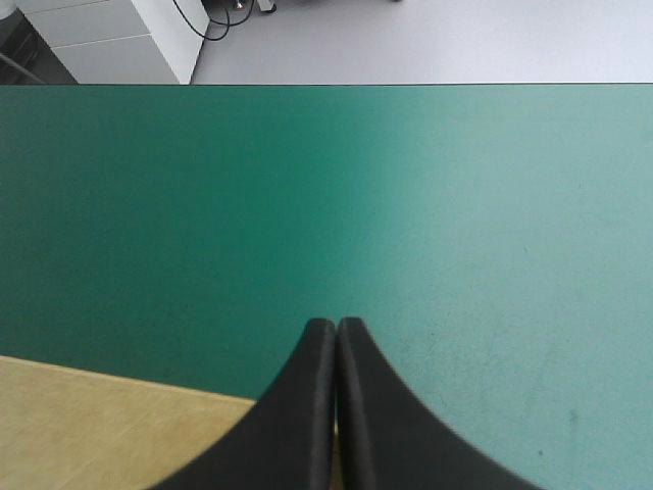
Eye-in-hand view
(1) Is pixel (279, 77) nearer than 700 mm to the camera or not? Format: JSON
Solution: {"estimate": false}
(2) What's the as-the-crow-flies distance from pixel (602, 442) to pixel (463, 105)? [millimetres] Roughly is fine. Format: JSON
Solution: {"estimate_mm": 363}
(3) Please report the distance between the lens and pixel (463, 105). [millimetres] Roughly is fine. Format: JSON
Solution: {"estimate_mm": 581}
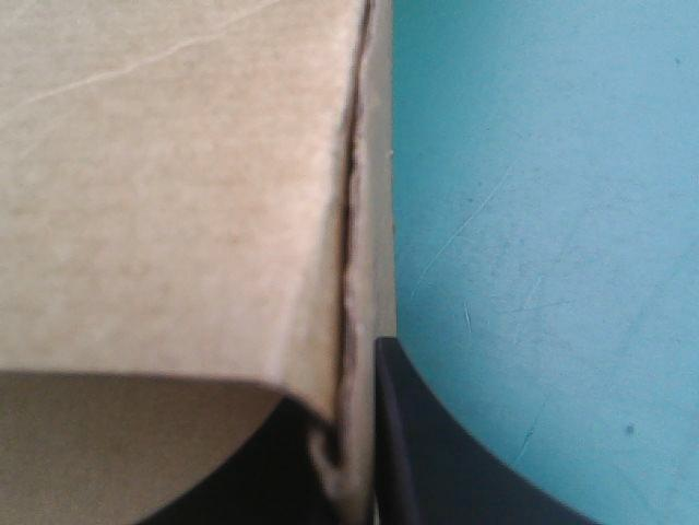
(4) Is pixel (489, 329) nearer than 500 mm to the camera or not? Format: JSON
Solution: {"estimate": true}
(5) What's the as-the-crow-flies distance from pixel (545, 128) to pixel (591, 39)? [millimetres] Roughly is fine. Format: JSON
Solution: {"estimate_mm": 53}
(6) Please report the distance between the lens and pixel (563, 473). [millimetres] Roughly is fine. Format: JSON
Solution: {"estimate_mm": 212}
